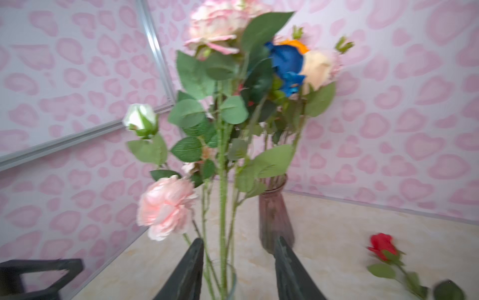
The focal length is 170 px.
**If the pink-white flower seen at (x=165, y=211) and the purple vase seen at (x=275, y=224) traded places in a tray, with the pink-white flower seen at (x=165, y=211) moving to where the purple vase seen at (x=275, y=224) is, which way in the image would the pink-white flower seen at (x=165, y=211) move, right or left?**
Right.

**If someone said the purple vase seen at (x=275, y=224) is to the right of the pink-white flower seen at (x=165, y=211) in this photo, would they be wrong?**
No.

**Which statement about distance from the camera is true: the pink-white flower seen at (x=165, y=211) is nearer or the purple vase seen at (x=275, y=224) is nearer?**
The pink-white flower is nearer.

